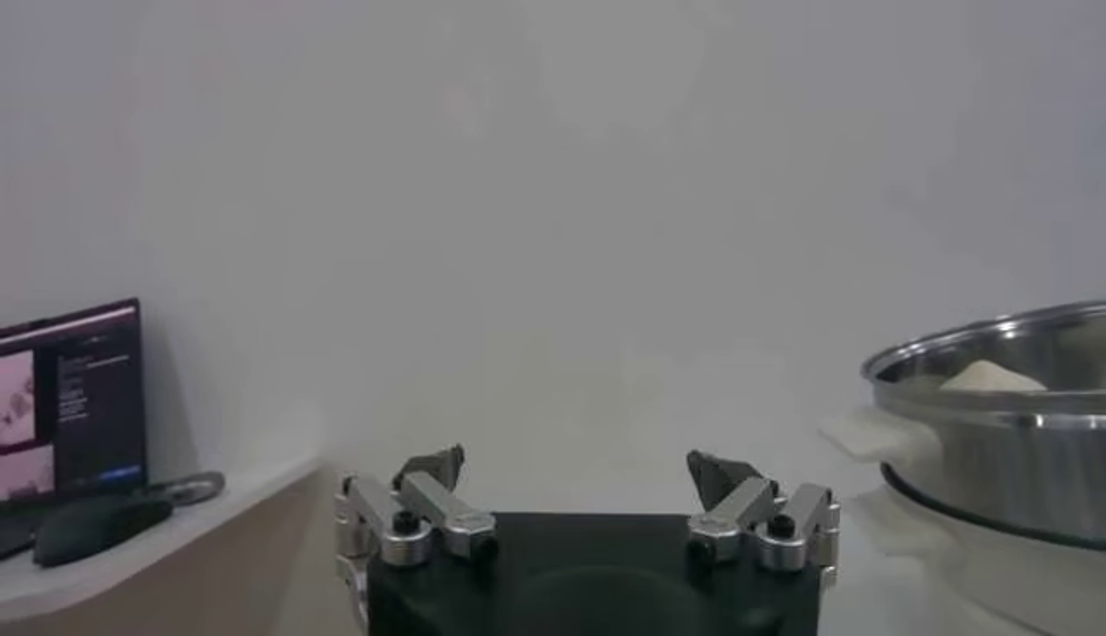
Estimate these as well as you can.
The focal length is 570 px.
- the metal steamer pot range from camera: 26 cm
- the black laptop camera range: 70 cm
